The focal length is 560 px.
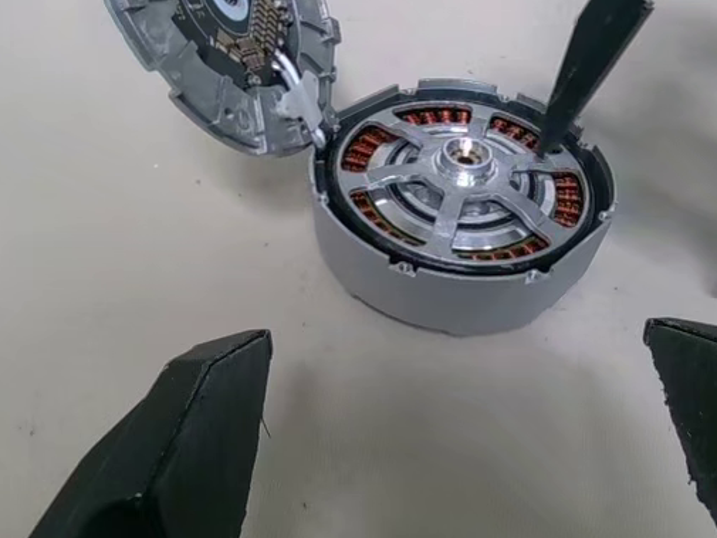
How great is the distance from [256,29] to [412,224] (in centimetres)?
6.7

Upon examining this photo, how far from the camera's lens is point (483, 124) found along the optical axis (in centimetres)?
17.7

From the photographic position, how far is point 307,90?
158mm

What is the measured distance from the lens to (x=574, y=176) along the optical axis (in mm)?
164

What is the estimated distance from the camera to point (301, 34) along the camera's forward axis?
0.16 meters

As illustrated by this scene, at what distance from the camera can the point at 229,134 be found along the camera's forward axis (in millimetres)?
145

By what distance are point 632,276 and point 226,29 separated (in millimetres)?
139

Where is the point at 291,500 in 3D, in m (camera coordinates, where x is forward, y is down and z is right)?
(0.125, 0.052, -0.015)

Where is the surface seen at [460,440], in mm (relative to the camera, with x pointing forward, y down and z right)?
(136, 42, 25)

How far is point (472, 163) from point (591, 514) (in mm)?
96

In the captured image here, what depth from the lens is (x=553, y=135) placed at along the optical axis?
0.16 meters

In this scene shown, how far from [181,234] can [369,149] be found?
0.06 m

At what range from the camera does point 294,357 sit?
0.15 metres

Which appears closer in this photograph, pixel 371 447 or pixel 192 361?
pixel 192 361

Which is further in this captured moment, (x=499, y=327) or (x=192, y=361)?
(x=499, y=327)

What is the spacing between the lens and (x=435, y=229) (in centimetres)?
14.7

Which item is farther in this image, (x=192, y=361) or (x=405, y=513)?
(x=405, y=513)
